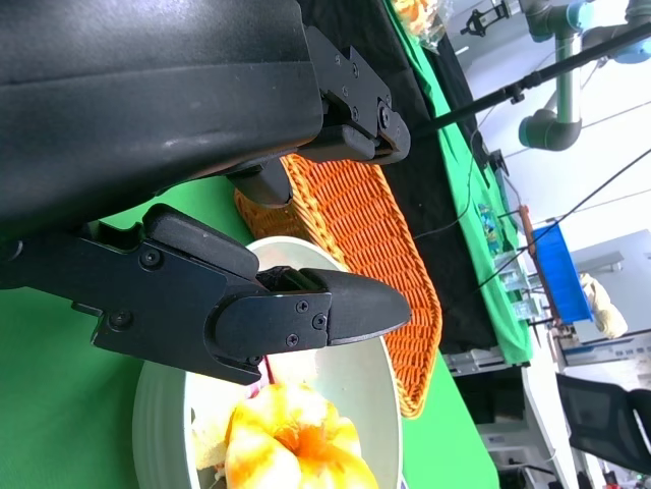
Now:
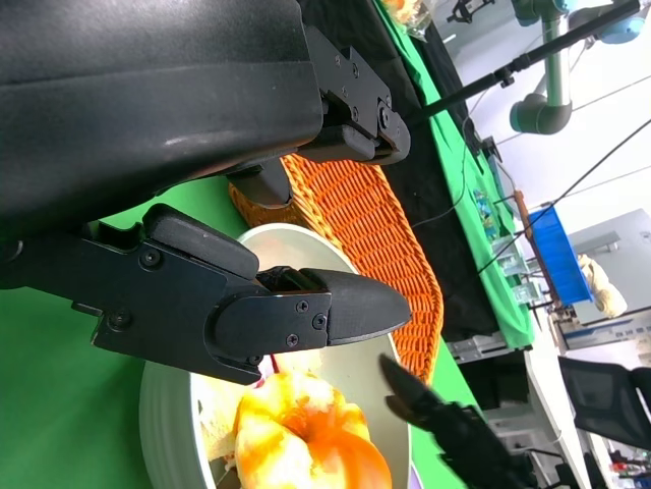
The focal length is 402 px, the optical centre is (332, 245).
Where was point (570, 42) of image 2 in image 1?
[582, 62]
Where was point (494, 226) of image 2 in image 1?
[498, 241]
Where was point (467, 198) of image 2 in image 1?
[471, 211]
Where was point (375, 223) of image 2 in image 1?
[378, 235]
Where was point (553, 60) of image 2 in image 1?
[565, 77]
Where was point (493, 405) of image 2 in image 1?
[488, 420]
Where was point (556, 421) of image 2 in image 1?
[551, 439]
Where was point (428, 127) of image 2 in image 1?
[436, 139]
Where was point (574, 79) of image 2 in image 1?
[584, 97]
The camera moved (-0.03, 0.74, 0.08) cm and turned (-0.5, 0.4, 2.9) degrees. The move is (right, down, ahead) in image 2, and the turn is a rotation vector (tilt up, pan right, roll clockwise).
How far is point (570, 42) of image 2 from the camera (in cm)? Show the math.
Same point in image 1: (582, 62)
Lens distortion: small
With the camera's turn undone = (582, 62) rotated by (0.5, -0.4, -2.9) degrees = (570, 46)
Shift in y = 46 - 42 = 4 px, too small to triangulate
Depth by eye ~ 70.7 cm
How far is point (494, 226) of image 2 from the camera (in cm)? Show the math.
Same point in image 1: (498, 241)
Lens distortion: small
With the camera's turn undone = (498, 241) rotated by (0.5, -0.4, -2.9) degrees = (494, 229)
Shift in y = 229 - 226 = 3 px, too small to triangulate
Depth by eye ~ 103.6 cm
